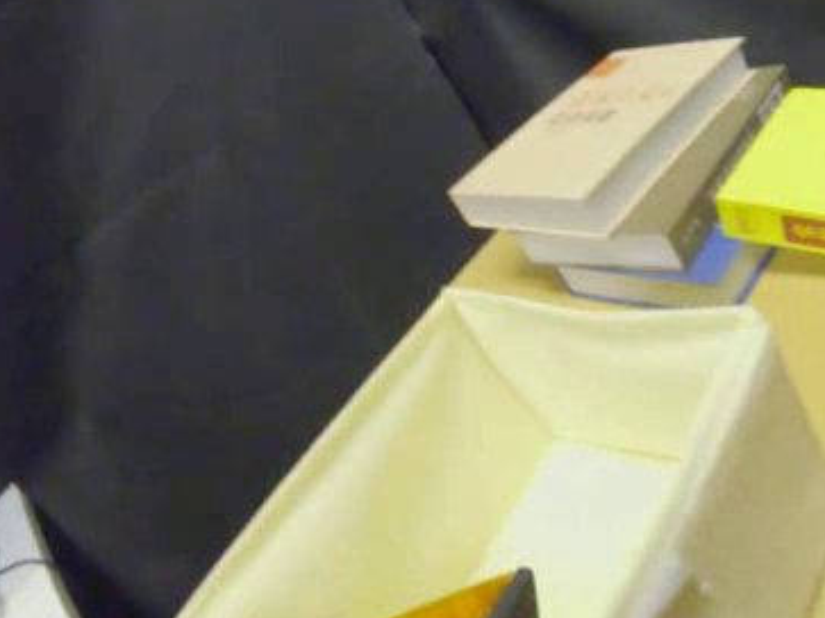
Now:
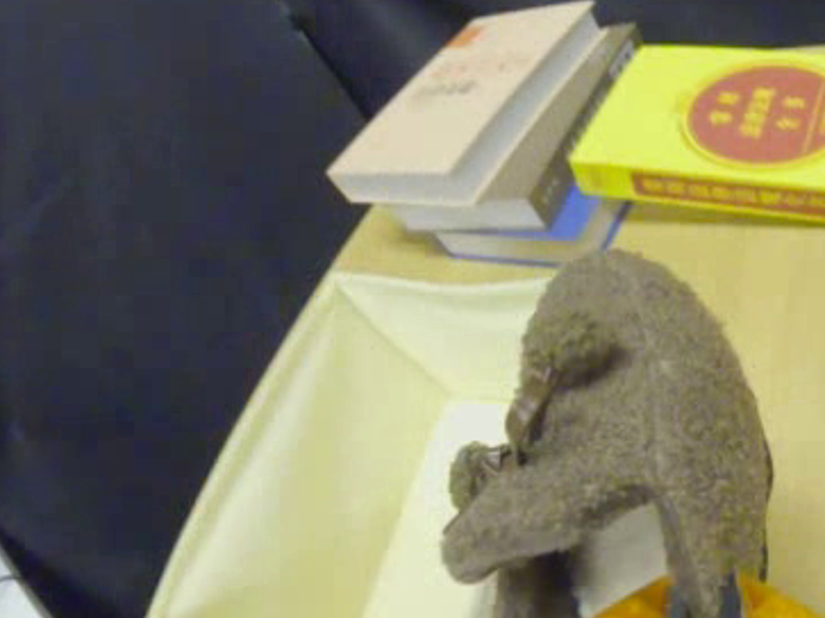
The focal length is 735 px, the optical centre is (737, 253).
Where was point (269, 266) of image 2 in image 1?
[372, 286]
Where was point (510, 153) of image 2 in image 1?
[649, 186]
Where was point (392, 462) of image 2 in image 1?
[478, 497]
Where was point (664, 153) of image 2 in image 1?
[820, 197]
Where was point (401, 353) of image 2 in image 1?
[509, 386]
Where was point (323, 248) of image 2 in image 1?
[436, 272]
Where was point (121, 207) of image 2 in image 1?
[221, 210]
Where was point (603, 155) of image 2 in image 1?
[751, 196]
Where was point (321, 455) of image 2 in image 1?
[401, 490]
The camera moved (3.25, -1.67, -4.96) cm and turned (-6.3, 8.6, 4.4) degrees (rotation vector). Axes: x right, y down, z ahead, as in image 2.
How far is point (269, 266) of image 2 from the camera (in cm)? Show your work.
In image 1: (372, 286)
Lens distortion: too large to triangulate
Estimated depth: about 94.9 cm
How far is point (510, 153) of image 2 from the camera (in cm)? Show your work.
In image 1: (649, 186)
Lens distortion: too large to triangulate
Estimated depth: about 56.1 cm
